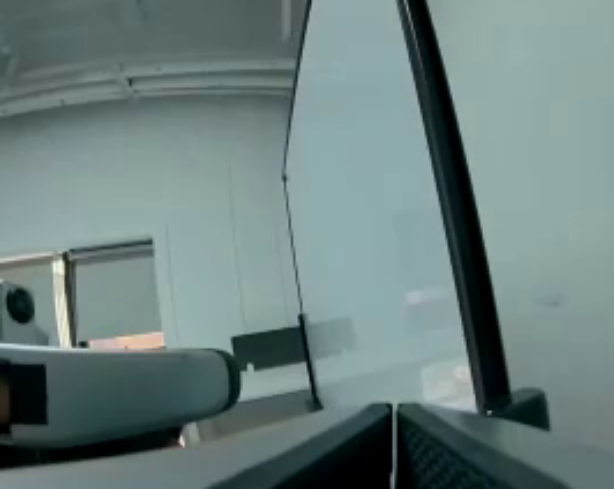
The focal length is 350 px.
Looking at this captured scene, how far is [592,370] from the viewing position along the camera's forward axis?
2.309ft

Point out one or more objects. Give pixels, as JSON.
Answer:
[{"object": "whiteboard", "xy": [370, 190]}]

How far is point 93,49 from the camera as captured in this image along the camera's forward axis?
7.765ft

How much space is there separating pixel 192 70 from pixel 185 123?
1.458 feet

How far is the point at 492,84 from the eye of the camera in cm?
100.8

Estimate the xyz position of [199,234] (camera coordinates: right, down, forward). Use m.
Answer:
(-0.736, -0.069, 2.416)

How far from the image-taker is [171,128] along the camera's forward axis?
98.62 inches

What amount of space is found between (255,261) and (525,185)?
6.025 feet

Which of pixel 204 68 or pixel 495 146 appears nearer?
pixel 495 146

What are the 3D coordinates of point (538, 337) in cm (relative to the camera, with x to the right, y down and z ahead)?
(70.5, 30.0, 90.3)

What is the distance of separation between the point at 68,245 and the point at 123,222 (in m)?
0.45

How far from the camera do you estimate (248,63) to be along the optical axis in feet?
7.36

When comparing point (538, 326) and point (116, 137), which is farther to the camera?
point (116, 137)

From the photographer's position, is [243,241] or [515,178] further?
[243,241]

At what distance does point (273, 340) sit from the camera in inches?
88.07

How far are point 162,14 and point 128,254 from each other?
181.9cm

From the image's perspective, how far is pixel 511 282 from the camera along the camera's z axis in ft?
3.34

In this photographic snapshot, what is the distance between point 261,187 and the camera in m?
2.51
